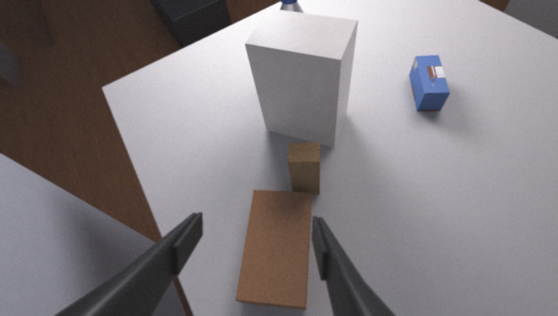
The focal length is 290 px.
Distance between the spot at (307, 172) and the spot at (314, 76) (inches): 5.2
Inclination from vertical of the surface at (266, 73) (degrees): 0
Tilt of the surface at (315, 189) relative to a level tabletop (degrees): 90
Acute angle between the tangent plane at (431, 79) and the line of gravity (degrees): 90
